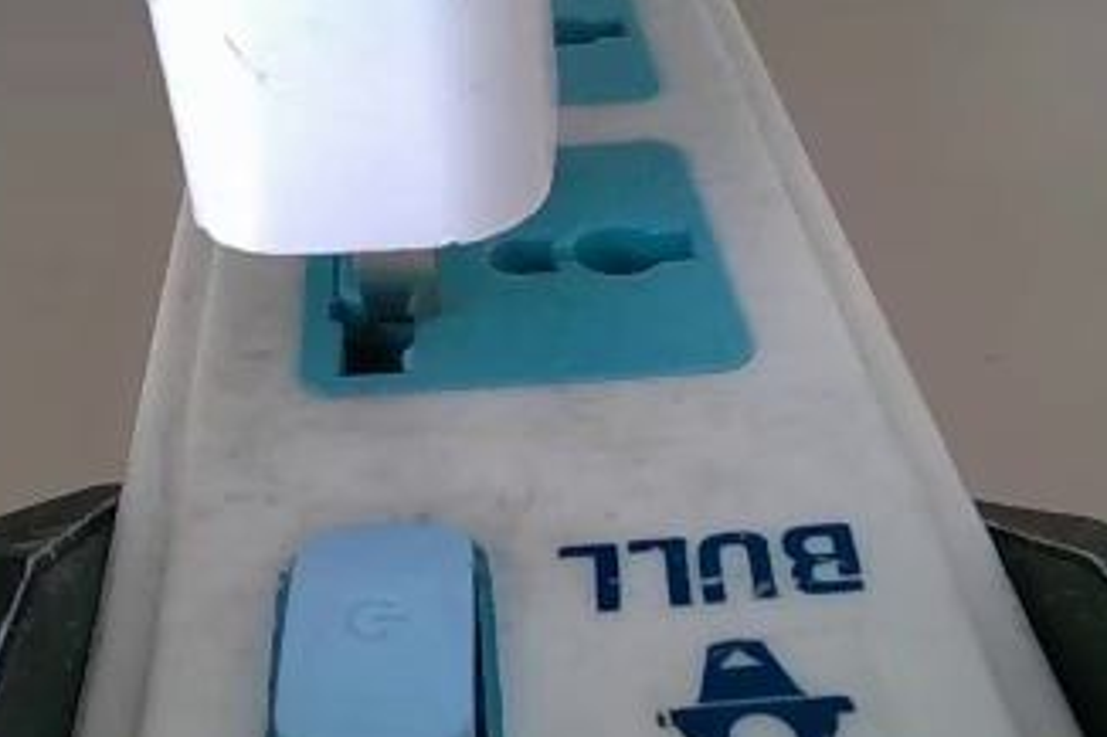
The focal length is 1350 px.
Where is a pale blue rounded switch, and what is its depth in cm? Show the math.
Pixel: (378, 657)
Opposite edges: (276, 667), (477, 667)
Size in pixels = 477 - 276 = 201 px
Physical size ~ 1.1 cm
Depth = focal length * physical size / size in pixels = 1350 * 1.1 / 201 = 7.4 cm
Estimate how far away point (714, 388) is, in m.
0.091
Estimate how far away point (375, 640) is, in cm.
7.3
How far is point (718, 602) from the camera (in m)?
0.077
